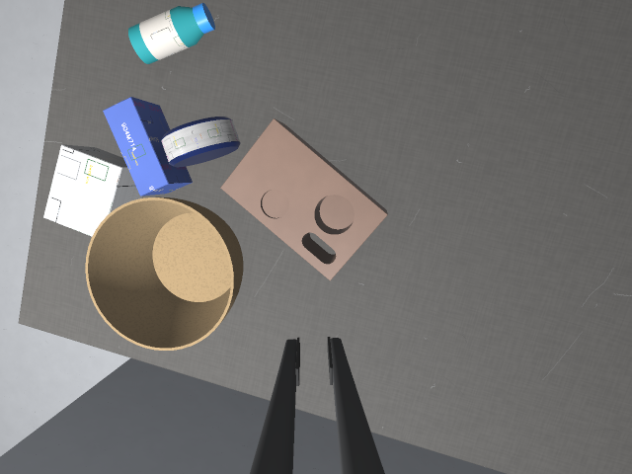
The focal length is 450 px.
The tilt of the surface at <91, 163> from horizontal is 1 degree.
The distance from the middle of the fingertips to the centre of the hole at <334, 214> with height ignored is 3 cm.
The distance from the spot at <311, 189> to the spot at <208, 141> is 12 cm.
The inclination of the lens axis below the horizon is 79 degrees.
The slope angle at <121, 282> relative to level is 78 degrees.
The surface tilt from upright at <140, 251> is 19 degrees.
